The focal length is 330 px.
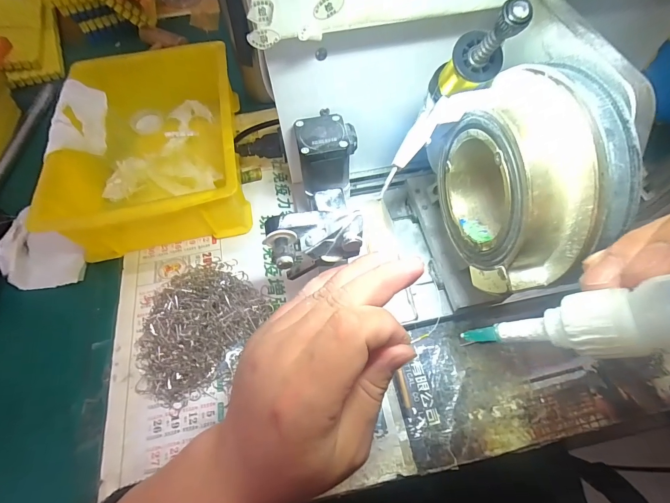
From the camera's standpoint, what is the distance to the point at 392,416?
0.269m

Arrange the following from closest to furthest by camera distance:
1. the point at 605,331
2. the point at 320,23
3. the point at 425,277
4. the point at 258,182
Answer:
the point at 605,331 < the point at 320,23 < the point at 425,277 < the point at 258,182

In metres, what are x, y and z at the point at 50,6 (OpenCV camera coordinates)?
(-0.428, -0.369, 0.497)

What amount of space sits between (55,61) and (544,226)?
2.205 ft

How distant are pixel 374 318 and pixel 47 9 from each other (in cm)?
69.3

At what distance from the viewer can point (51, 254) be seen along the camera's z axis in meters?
0.346

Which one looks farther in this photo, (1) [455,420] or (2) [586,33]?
(1) [455,420]

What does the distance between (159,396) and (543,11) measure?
37.1 centimetres

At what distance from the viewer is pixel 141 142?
43.1cm

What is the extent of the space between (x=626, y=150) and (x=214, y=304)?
0.304 metres

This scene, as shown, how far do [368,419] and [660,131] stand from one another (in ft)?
1.473

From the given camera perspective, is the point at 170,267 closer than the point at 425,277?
No

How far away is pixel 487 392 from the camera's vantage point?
27.2 centimetres

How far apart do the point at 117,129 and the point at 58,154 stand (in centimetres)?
11.8

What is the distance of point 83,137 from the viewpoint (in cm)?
34.8

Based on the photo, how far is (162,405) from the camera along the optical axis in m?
0.276

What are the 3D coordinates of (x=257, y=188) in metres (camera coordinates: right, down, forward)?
(-0.090, -0.074, 0.383)

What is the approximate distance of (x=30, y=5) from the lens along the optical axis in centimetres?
51.2

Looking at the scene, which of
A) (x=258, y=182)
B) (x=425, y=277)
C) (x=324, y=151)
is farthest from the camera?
(x=258, y=182)

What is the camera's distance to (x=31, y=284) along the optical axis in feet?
1.094

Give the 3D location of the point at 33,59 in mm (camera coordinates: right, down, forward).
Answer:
(-435, -277, 476)

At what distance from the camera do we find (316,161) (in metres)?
0.266

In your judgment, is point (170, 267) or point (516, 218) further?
point (170, 267)
